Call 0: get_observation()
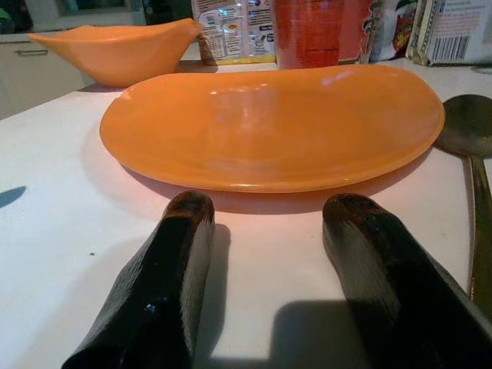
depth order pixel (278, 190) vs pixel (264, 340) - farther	pixel (278, 190)
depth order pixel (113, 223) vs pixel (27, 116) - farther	pixel (27, 116)
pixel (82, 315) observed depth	9 cm
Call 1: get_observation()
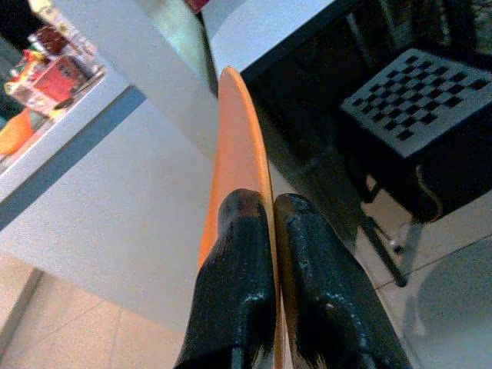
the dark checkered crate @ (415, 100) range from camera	85 cm
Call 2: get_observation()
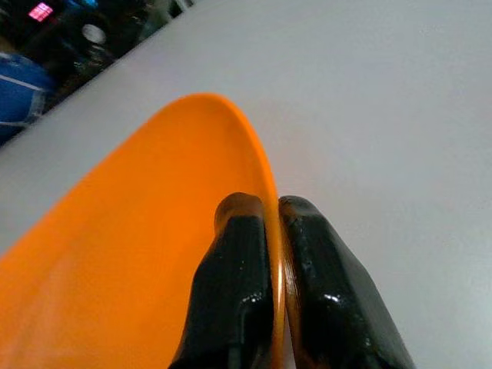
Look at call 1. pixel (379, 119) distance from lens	89 cm
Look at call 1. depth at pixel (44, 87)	84 cm
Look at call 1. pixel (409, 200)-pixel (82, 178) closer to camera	pixel (82, 178)
